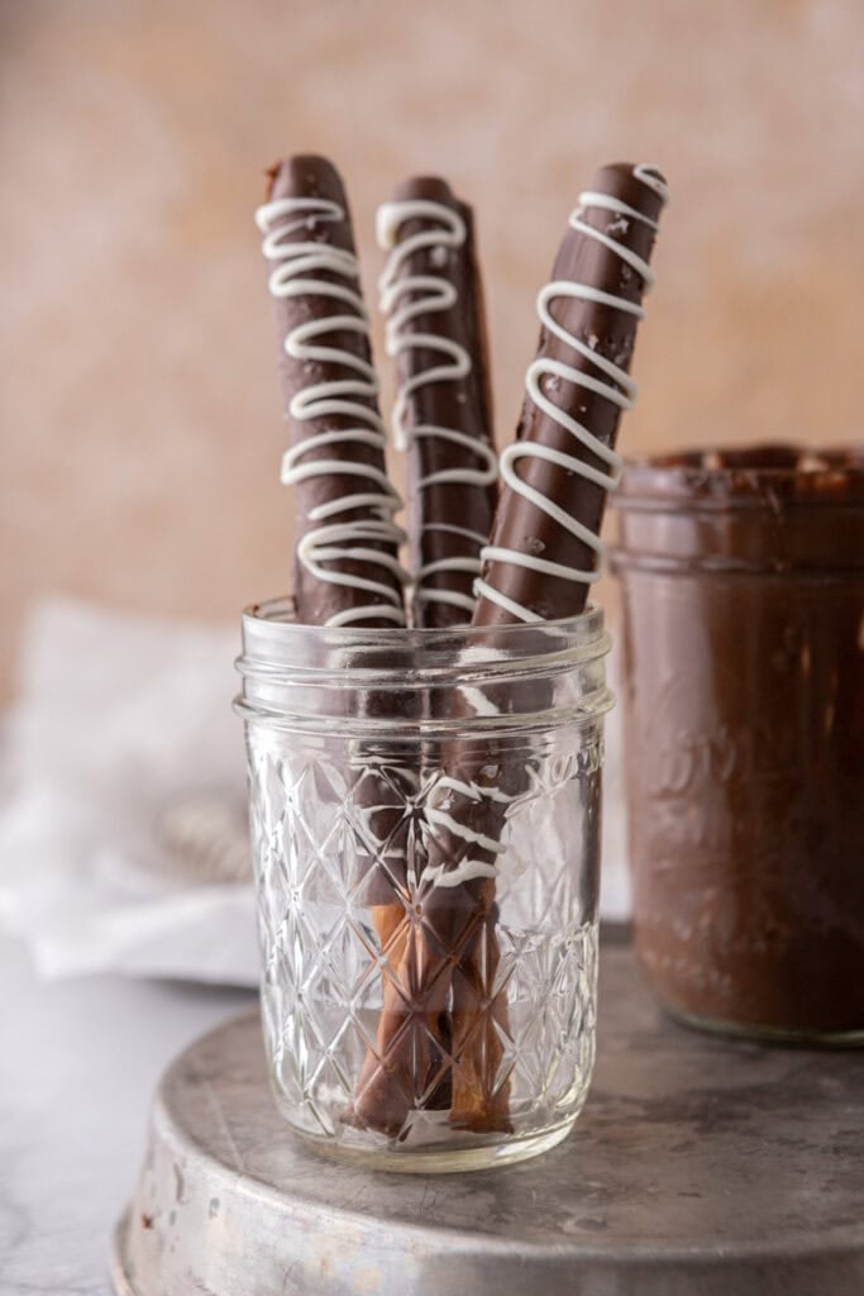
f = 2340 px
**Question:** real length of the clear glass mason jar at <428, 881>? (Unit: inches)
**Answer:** Estimated 4.0 in.

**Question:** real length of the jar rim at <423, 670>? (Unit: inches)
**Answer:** Estimated 2.7 in.

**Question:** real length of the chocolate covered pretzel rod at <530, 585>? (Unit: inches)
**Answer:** Estimated 7.2 in.

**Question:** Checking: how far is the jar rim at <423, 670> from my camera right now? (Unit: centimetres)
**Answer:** Roughly 43.2 cm.

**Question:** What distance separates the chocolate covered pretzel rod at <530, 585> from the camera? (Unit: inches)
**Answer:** Roughly 17.3 in.

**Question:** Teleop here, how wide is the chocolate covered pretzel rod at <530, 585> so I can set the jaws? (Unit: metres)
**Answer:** Roughly 0.019 m.

